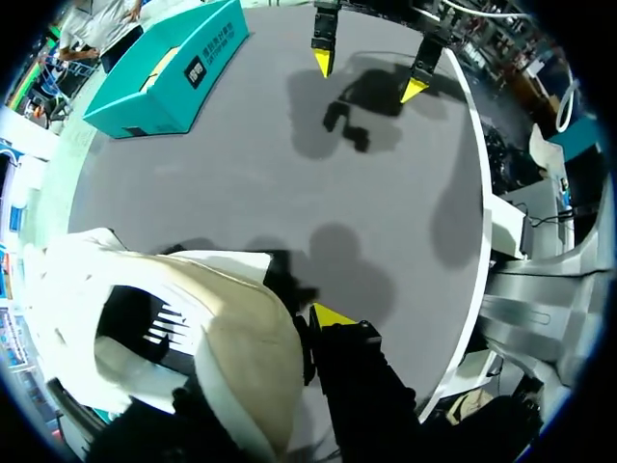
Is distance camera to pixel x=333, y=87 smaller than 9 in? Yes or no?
no
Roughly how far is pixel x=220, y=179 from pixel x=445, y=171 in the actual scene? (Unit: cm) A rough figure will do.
41 cm
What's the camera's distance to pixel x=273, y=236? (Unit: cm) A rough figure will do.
30 cm
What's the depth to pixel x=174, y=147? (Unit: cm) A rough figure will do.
32 cm
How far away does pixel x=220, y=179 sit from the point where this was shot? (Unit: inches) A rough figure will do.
12 in
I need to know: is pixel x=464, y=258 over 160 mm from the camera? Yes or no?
yes
